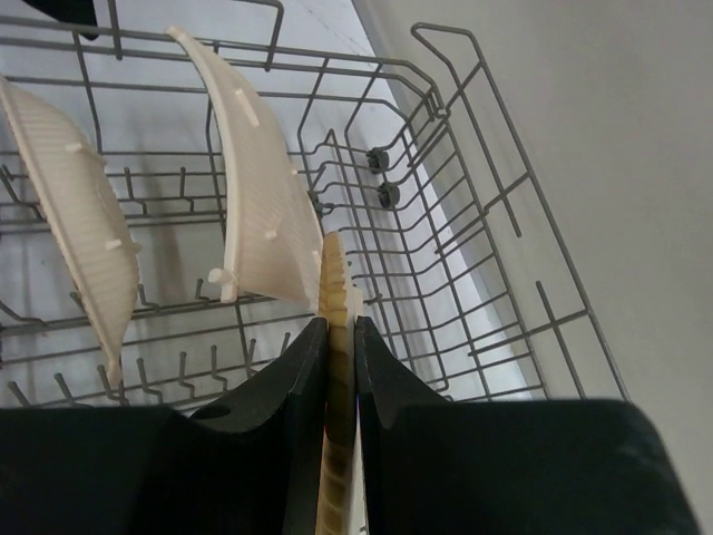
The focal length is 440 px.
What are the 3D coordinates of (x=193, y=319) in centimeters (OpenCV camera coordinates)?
(-16.6, 4.9, 44.1)

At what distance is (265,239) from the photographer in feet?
0.992

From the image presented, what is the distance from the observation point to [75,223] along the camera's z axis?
31.9 cm

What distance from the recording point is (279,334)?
466 millimetres

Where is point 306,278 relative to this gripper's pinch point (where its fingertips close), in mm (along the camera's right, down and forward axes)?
(-38, -13, 222)

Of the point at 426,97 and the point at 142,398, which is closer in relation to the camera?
the point at 142,398

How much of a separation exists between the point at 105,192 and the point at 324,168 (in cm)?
27.3

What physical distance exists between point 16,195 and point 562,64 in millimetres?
567

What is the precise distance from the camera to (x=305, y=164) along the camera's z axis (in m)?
0.542

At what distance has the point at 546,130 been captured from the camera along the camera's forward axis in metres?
0.491

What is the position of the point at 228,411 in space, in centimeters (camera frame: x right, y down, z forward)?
(-2.2, 2.4, 7.3)

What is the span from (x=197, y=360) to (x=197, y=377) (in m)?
0.016

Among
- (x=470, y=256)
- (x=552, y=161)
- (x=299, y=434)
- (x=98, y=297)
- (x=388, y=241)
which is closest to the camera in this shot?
(x=299, y=434)

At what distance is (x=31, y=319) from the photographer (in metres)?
0.385

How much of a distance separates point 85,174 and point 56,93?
218 mm

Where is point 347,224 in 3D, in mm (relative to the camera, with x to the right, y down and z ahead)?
(-14, -57, 546)

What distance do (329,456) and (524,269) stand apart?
485mm

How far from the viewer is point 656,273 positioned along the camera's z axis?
419 mm

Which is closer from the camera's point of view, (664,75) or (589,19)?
(664,75)

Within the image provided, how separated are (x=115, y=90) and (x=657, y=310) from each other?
2.063 feet

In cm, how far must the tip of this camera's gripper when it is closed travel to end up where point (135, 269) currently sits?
27.9

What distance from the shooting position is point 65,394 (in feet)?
1.243

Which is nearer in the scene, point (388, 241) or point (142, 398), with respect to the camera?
point (142, 398)

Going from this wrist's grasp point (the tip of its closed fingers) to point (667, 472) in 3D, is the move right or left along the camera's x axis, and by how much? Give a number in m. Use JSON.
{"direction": "right", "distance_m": 0.028}

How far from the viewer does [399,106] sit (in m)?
0.671

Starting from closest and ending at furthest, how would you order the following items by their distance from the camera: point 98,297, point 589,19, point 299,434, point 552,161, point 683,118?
point 299,434 → point 98,297 → point 683,118 → point 589,19 → point 552,161

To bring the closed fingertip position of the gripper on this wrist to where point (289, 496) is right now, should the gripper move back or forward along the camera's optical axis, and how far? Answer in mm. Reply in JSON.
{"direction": "back", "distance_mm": 77}
